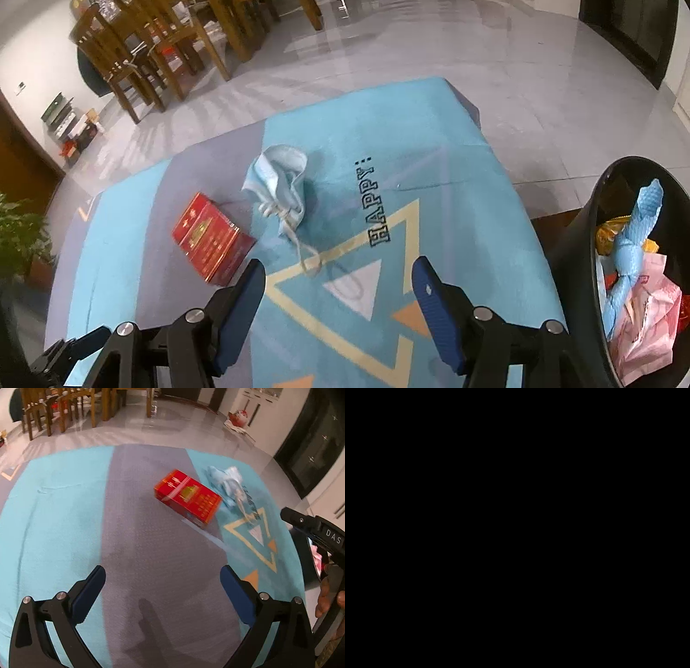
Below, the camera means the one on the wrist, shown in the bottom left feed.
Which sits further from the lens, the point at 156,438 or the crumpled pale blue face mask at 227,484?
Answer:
the point at 156,438
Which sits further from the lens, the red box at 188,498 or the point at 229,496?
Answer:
the point at 229,496
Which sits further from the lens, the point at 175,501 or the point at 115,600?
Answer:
the point at 175,501
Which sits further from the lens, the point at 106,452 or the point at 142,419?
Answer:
the point at 142,419
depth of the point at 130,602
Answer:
132 millimetres
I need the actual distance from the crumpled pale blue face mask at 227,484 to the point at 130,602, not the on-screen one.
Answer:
221 millimetres
